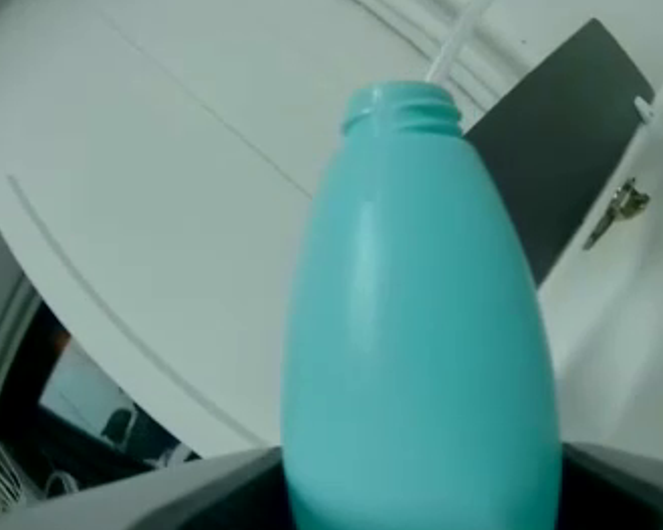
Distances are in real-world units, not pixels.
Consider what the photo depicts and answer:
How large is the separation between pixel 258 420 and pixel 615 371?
0.61m

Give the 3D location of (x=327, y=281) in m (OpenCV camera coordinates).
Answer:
(-0.001, 0.004, 0.078)

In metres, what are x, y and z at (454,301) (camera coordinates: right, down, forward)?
(0.027, 0.008, 0.063)

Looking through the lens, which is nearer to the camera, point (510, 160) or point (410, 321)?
point (410, 321)

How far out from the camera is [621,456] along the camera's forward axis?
0.164 feet

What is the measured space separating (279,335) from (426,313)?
569mm

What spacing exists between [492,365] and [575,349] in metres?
0.30

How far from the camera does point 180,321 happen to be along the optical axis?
0.60 meters

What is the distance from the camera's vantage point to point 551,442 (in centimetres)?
5.9

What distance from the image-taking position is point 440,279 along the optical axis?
64mm

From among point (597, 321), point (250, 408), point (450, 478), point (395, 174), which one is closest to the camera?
point (450, 478)

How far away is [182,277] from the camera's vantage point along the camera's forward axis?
61.2cm

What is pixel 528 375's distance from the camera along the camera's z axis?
0.198ft

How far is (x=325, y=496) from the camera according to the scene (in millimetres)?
66

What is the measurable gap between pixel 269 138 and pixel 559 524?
0.72m

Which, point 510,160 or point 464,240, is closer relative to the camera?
point 464,240

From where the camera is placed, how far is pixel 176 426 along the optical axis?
1.824ft

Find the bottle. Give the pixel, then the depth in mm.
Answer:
[422,389], 61 mm
